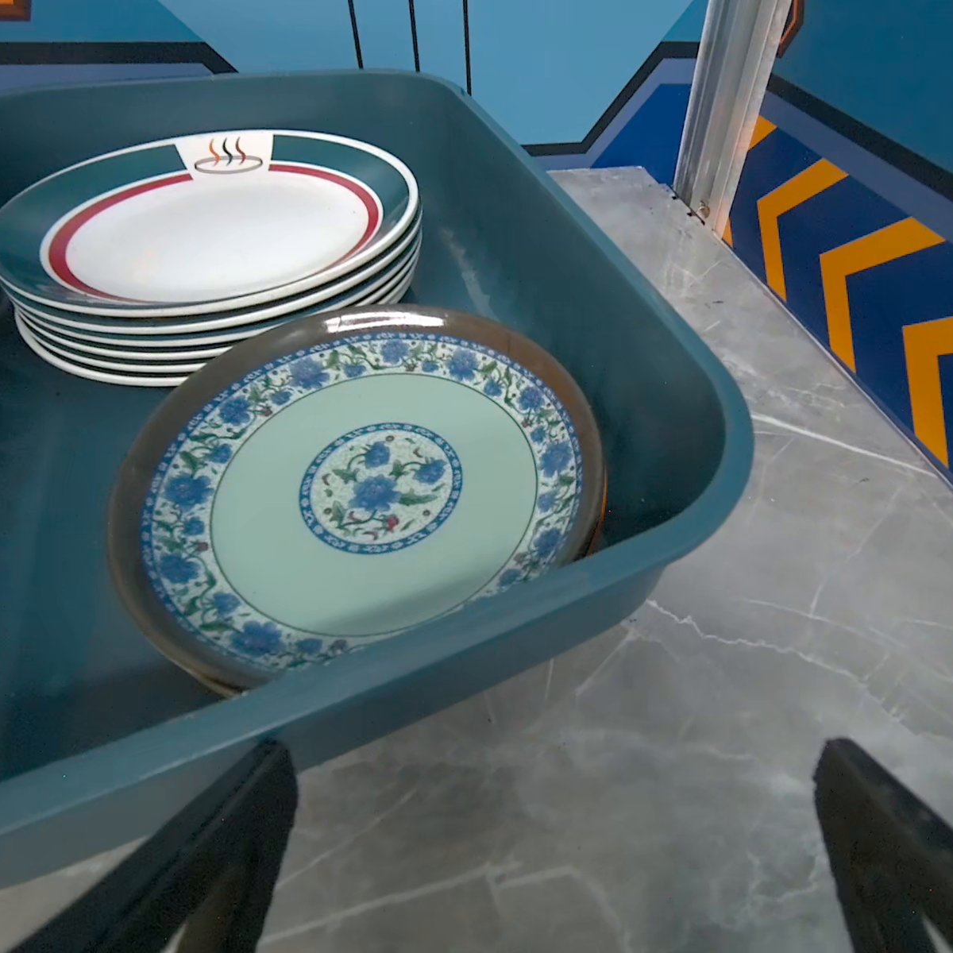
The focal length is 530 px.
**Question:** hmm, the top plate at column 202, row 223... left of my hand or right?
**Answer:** left

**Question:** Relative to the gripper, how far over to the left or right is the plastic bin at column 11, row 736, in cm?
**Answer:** left by 15.1 centimetres

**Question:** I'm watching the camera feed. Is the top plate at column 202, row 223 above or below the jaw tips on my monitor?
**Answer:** above

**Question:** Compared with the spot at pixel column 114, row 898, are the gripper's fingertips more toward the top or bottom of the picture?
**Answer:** top

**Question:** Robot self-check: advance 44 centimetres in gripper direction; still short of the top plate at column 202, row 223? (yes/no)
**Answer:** no

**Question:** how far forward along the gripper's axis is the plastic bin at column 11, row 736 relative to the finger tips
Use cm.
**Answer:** 3.7 centimetres

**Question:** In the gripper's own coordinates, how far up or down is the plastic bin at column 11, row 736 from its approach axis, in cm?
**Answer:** down by 4.1 centimetres

